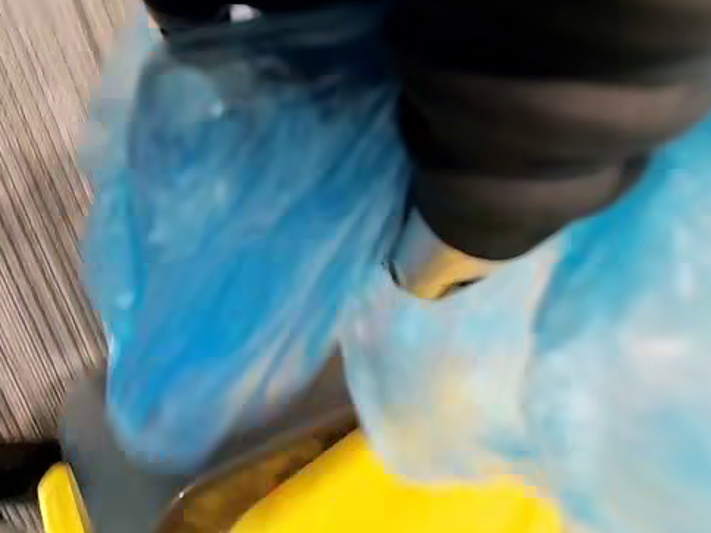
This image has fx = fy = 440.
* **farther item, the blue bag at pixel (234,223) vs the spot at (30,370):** The spot at (30,370).
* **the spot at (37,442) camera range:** 48.0 cm.
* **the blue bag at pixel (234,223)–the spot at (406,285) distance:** 4.0 cm.
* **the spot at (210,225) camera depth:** 7.9 cm.
